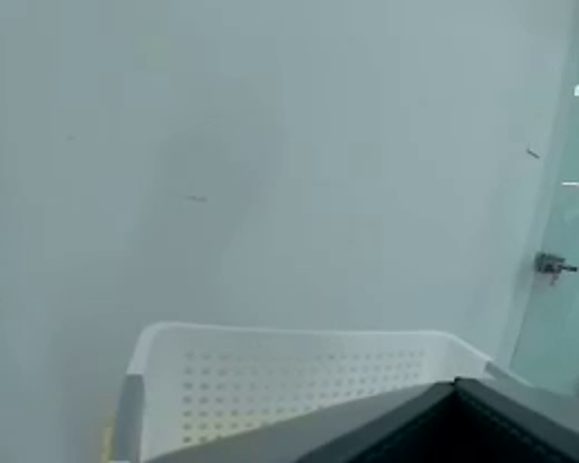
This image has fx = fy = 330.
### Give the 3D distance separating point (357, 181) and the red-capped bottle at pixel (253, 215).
This photo doesn't show any red-capped bottle.

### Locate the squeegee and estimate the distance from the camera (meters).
I'd need a view that shows the squeegee, and this one doesn't.

